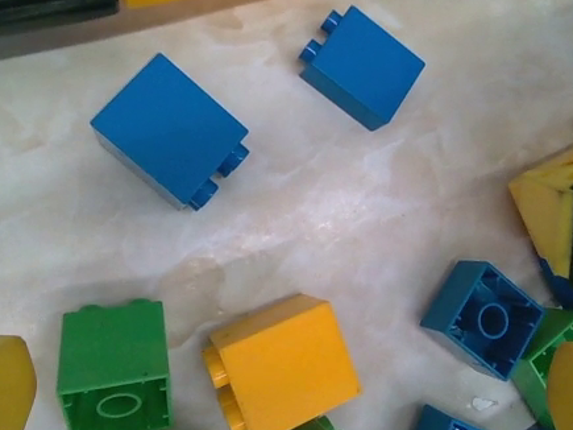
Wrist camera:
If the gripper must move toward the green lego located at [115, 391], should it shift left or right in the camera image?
left
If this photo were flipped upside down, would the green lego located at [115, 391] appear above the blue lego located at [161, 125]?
yes
